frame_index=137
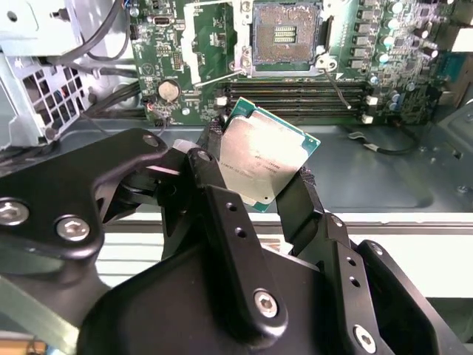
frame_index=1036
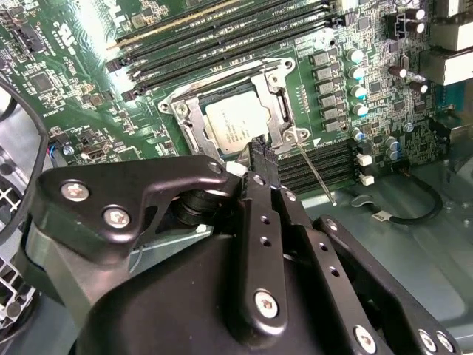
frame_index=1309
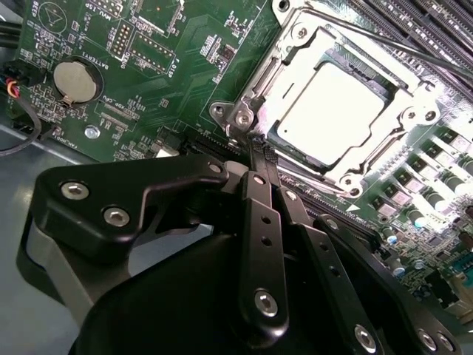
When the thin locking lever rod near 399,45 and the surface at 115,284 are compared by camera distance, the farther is the thin locking lever rod near 399,45.
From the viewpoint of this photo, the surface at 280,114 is 14.3 cm away.
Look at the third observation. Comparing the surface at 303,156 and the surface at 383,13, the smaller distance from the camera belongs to the surface at 383,13.
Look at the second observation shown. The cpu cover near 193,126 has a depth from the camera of 21.8 cm.
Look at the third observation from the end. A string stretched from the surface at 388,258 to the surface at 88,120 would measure 31.6 cm.
